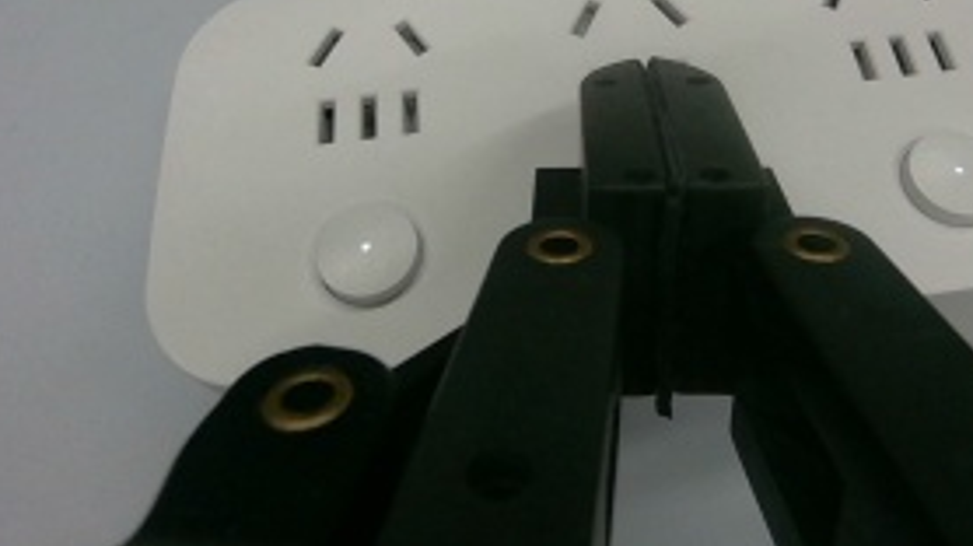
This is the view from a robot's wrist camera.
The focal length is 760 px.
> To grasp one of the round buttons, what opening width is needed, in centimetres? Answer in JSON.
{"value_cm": 1.4}
